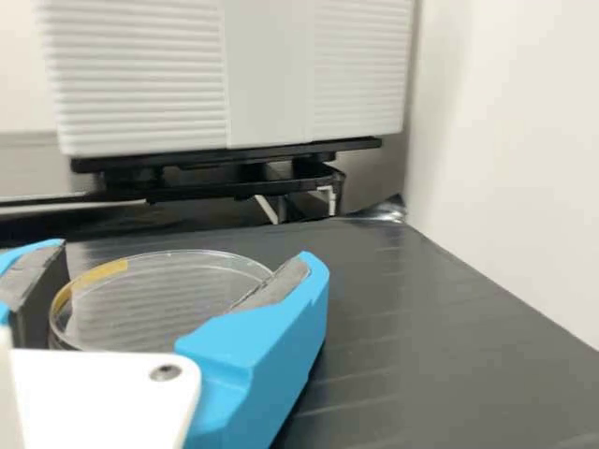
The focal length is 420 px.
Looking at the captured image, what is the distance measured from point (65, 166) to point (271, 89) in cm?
28.6

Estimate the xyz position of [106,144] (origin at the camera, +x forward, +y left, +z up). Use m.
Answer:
(0.311, 0.142, 0.058)

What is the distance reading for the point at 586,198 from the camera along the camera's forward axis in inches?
11.53

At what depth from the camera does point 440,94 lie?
40.4cm

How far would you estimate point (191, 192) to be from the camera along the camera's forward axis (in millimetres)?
398

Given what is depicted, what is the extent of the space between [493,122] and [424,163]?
0.093 metres

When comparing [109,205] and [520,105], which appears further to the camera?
[109,205]

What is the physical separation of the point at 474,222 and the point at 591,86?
0.146 meters

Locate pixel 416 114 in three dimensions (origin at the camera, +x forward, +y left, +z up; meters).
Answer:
(0.435, -0.121, 0.113)

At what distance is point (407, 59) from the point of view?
0.406m

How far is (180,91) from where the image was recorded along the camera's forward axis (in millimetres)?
318

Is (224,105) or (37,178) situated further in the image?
(37,178)

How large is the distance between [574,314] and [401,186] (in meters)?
0.216

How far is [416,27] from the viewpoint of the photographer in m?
0.412

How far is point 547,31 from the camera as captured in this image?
0.990 ft

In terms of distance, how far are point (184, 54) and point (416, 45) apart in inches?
9.17

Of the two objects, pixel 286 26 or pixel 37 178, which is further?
pixel 37 178

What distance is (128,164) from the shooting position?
34.5 centimetres

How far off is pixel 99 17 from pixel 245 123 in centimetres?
12.4

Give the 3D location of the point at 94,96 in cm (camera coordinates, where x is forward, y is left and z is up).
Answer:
(29.7, 14.3, 8.9)

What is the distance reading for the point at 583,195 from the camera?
29.5cm
